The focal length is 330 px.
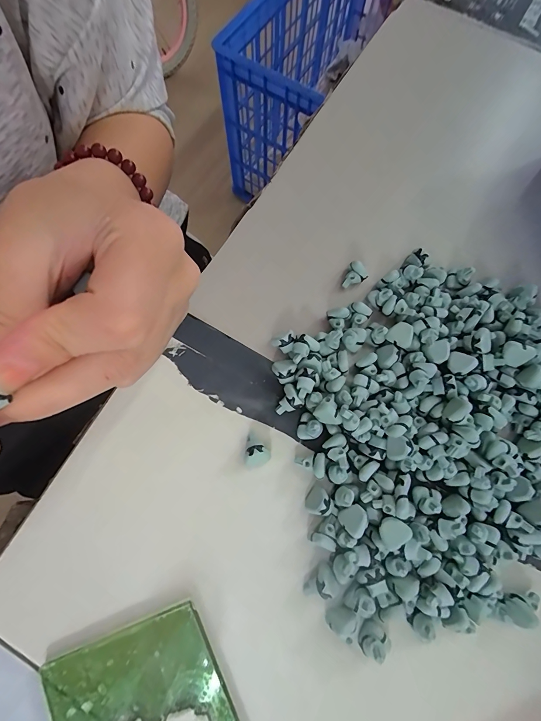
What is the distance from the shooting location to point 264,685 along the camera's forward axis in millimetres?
134

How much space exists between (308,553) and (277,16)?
1.13 metres

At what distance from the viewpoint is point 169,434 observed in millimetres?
161

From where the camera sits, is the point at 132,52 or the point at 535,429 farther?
the point at 132,52

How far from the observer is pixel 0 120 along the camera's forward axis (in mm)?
175

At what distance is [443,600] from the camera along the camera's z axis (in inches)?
5.16

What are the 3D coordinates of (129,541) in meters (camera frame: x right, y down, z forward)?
(-0.063, 0.081, 0.146)

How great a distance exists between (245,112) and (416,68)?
0.75m

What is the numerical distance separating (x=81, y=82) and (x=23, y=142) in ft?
0.17

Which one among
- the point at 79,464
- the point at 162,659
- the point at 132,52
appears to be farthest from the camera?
the point at 132,52

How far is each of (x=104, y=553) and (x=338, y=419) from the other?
120mm

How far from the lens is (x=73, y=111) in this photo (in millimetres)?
213

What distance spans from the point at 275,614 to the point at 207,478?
0.06 metres

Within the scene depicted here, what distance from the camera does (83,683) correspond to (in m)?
0.13

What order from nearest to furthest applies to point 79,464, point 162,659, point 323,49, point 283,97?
point 162,659
point 79,464
point 283,97
point 323,49

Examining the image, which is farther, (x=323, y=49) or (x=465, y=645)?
(x=323, y=49)

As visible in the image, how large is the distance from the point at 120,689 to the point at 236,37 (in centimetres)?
101.2

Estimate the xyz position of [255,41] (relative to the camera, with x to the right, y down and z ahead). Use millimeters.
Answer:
(-37, -769, 787)

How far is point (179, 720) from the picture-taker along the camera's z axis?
12.7 centimetres

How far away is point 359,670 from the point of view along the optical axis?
0.14 meters

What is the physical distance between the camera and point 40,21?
16.9 cm

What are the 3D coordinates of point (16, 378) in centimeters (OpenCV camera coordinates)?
(-7.1, 0.5, 9.1)

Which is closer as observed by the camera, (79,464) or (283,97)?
(79,464)
